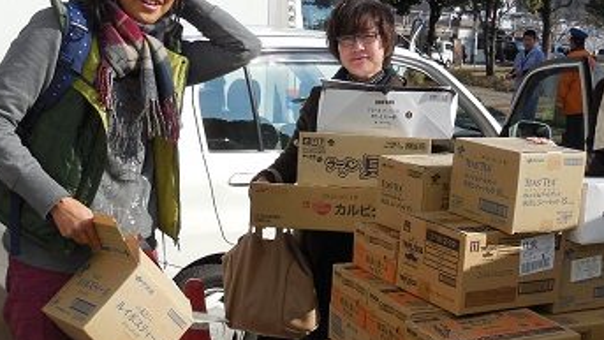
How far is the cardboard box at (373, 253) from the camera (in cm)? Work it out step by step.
Edge pixels: (376, 222), (377, 278)
Real size ≈ 16.4 cm
Apparent size = sqrt((377 - 376)^2 + (278 - 222)^2) = 56 px
Focal length ≈ 880 px
Distance = focal length * real size / apparent size = 880 * 16.4 / 56 = 257.7 cm
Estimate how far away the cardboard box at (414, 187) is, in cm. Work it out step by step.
Edge pixels: (399, 155), (399, 230)
Real size ≈ 21.3 cm
Apparent size = 230 - 155 = 75 px
Distance = focal length * real size / apparent size = 880 * 21.3 / 75 = 249.9 cm
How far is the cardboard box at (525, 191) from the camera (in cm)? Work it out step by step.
Edge pixels: (449, 186), (582, 186)
Real size ≈ 34.7 cm
Apparent size = 582 - 449 = 133 px
Distance = focal length * real size / apparent size = 880 * 34.7 / 133 = 229.6 cm
